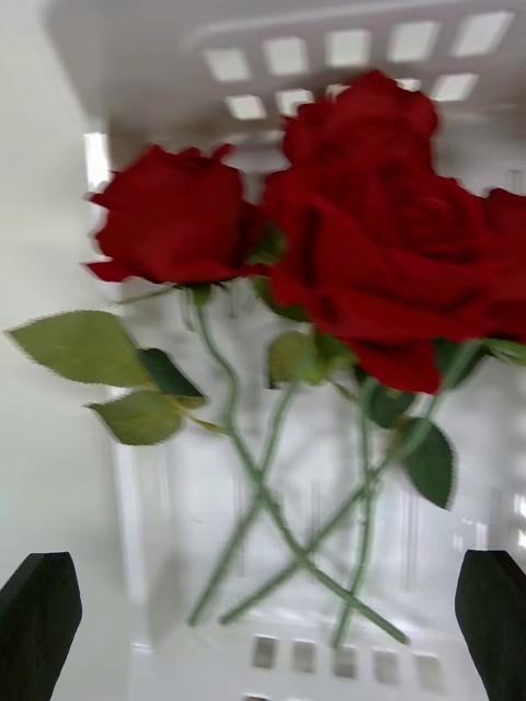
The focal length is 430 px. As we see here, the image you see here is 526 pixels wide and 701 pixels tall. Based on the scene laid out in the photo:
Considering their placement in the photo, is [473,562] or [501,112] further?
[501,112]

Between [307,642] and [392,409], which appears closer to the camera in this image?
[392,409]

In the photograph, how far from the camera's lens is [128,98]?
20.7cm

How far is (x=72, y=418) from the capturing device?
11.92 inches

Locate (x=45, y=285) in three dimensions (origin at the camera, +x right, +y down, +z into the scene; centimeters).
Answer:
(-14.3, -4.5, 29.0)

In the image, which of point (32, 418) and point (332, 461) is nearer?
point (332, 461)

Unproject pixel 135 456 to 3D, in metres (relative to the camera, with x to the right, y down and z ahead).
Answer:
(-0.073, 0.062, 0.257)

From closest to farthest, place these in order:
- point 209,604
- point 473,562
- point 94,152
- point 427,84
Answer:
1. point 473,562
2. point 427,84
3. point 94,152
4. point 209,604

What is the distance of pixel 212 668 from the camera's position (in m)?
0.262

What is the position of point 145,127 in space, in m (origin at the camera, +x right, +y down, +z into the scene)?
(-0.061, -0.123, 0.234)

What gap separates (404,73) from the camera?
18.7 cm

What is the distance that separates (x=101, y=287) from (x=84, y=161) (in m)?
0.079

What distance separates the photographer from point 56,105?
10.53 inches

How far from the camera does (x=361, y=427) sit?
0.792 ft

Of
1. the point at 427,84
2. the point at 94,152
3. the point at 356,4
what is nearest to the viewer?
the point at 356,4

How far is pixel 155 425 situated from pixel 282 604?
0.154m

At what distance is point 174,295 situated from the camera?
0.865 feet

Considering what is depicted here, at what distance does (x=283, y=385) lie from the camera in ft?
0.839

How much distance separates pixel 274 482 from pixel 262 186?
17.7cm

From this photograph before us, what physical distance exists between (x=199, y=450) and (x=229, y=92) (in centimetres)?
20.2

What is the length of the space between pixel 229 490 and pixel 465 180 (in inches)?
8.83

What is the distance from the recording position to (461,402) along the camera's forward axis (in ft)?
0.793

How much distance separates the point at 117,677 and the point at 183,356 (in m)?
0.271
